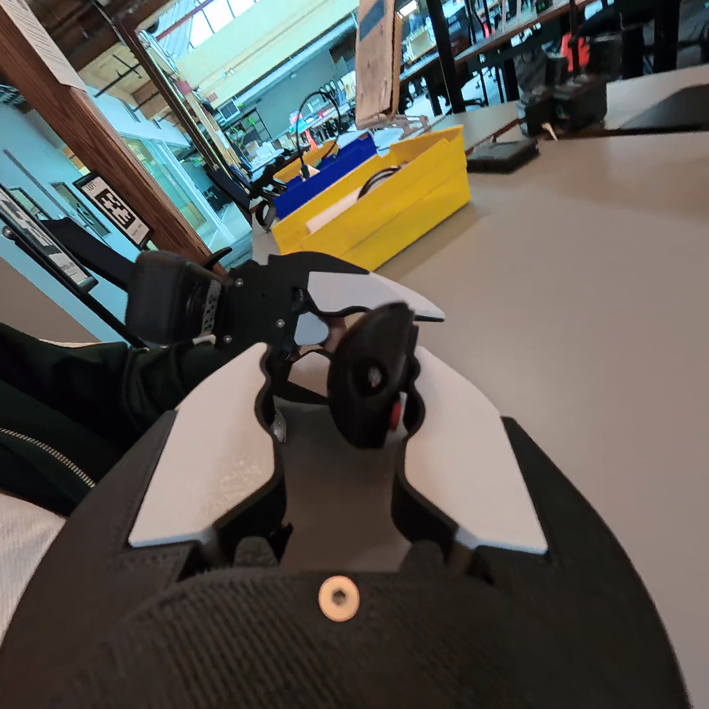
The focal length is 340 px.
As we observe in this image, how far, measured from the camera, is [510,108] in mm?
826

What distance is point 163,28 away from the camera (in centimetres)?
491.0

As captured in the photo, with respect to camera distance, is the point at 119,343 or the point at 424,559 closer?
the point at 424,559

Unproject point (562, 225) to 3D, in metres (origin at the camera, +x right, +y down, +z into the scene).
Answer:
(0.224, -0.139, 0.381)

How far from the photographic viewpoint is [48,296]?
3.24 m

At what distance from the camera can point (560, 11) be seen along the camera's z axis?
1.78 meters

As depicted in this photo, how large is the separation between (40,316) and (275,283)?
4.30m

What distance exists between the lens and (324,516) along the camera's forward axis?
0.806 feet

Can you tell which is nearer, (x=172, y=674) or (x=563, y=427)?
(x=172, y=674)

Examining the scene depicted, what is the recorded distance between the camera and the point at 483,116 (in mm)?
886

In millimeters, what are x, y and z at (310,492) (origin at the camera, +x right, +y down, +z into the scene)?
(-37, 114, 269)

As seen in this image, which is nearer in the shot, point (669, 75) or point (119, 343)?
point (119, 343)

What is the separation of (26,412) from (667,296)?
0.52 metres

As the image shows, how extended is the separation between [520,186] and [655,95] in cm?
22.7

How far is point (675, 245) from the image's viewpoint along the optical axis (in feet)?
0.94

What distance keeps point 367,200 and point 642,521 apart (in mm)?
435

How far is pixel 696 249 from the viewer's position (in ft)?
0.90

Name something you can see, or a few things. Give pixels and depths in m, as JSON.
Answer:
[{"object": "beige table", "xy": [590, 313], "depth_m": 0.276}, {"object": "yellow bin", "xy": [374, 222], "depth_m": 0.485}, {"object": "blue bin", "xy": [322, 174], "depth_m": 0.811}]
